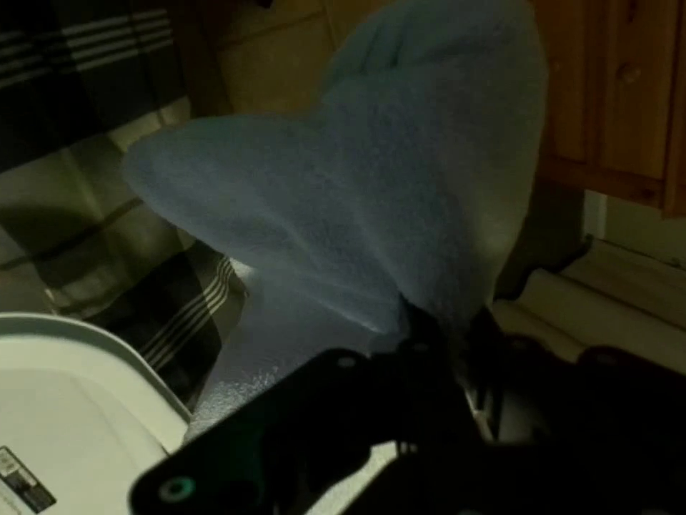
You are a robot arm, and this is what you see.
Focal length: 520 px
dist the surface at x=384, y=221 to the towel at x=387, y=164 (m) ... 0.017
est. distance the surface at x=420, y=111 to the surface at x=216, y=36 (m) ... 1.176
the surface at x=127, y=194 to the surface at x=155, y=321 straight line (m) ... 0.147
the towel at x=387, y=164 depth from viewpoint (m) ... 0.154
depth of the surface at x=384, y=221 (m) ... 0.155
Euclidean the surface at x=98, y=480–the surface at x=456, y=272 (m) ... 0.635
